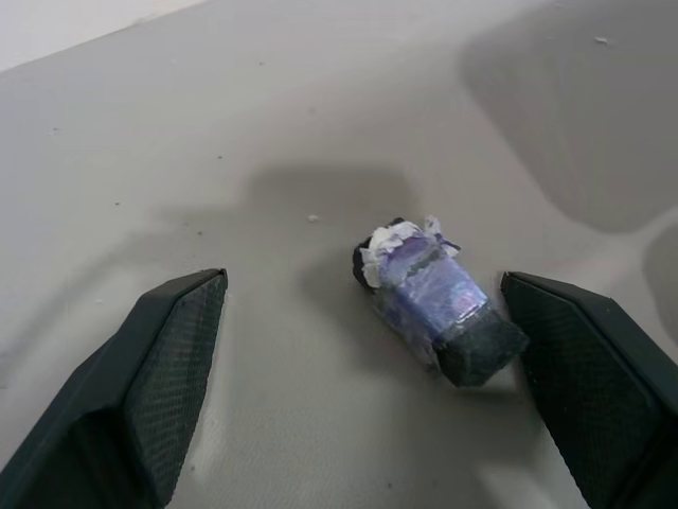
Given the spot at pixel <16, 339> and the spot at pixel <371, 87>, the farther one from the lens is the spot at pixel <371, 87>.
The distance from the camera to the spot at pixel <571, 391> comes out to 7.5 cm.
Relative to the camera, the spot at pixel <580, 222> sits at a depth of 11.6 cm.
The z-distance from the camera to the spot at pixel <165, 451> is 6.9 cm.
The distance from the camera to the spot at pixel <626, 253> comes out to 11.0 cm.
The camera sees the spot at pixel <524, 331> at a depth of 8.8 cm.
